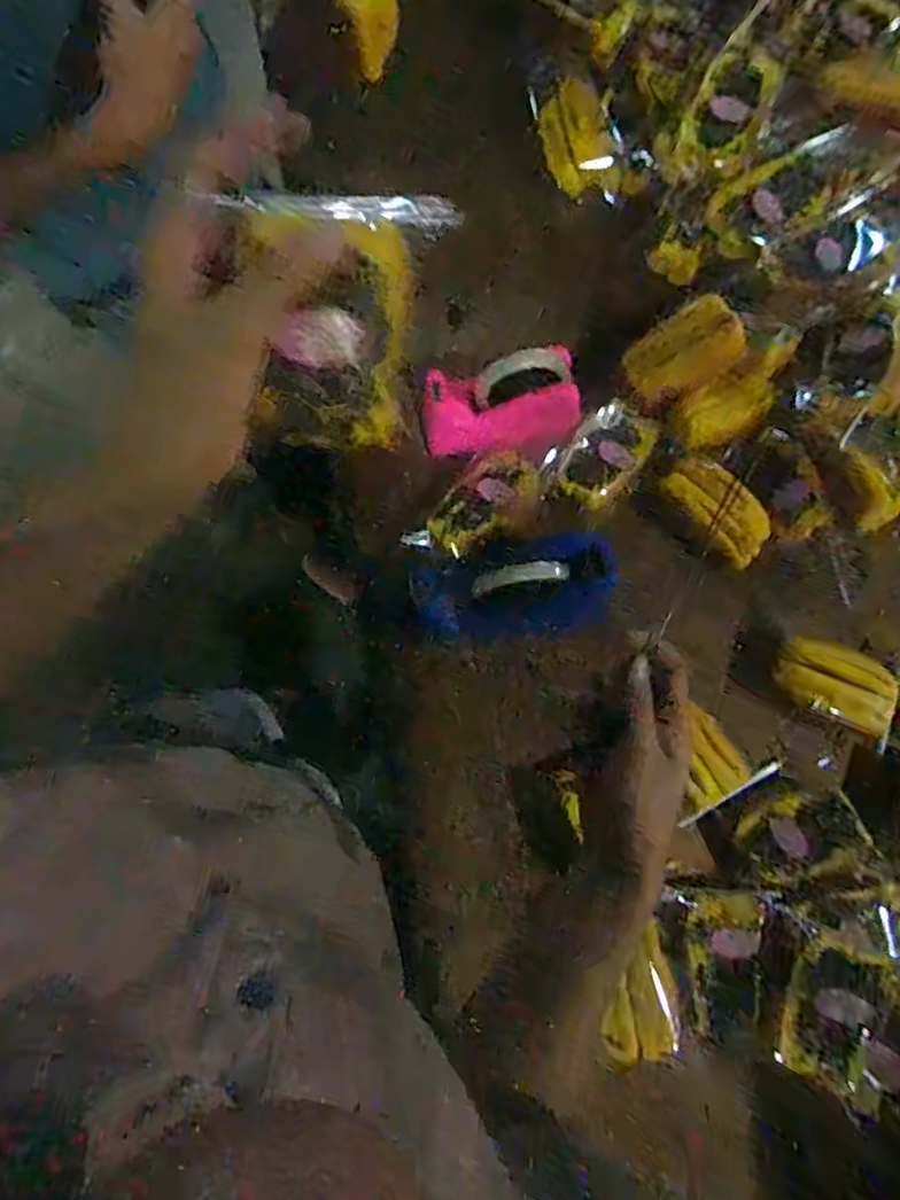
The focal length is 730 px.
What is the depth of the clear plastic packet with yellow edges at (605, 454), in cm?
69.5
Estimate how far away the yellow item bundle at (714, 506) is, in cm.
69.5
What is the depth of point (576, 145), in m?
0.751
